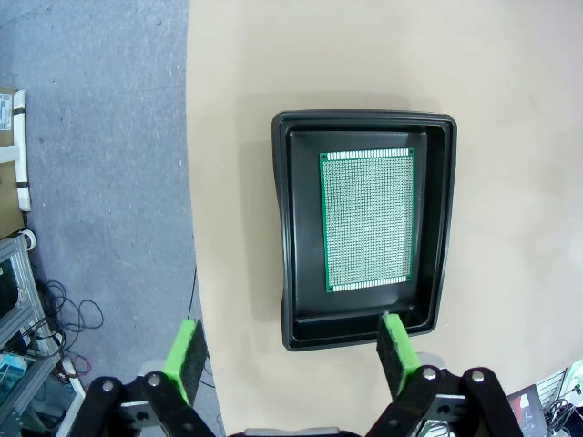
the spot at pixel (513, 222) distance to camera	0.289 m
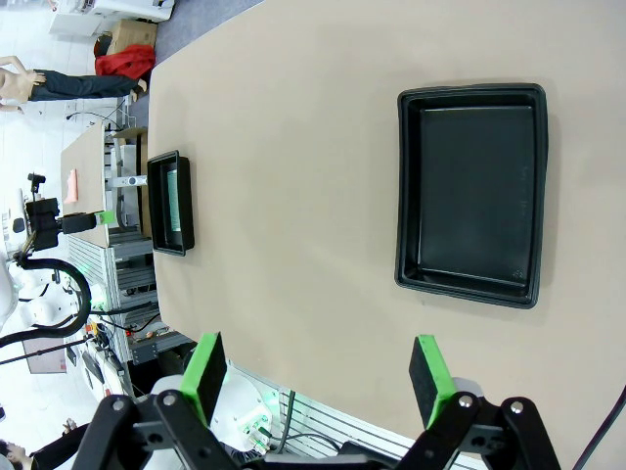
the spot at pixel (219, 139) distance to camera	0.536 m
